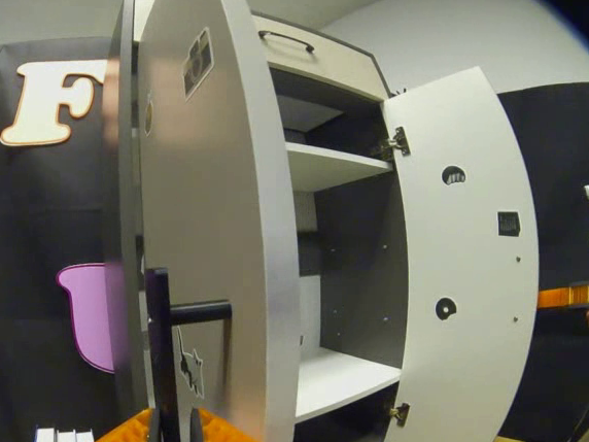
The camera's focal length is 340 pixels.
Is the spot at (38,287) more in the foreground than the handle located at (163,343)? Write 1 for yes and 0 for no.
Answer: 0
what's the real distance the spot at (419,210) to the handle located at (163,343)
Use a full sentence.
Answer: The spot at (419,210) and the handle located at (163,343) are 56.0 cm apart.
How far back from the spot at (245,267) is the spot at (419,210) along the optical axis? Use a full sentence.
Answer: Behind the spot at (245,267), at a greater camera distance, sits the spot at (419,210), by 45.4 cm.
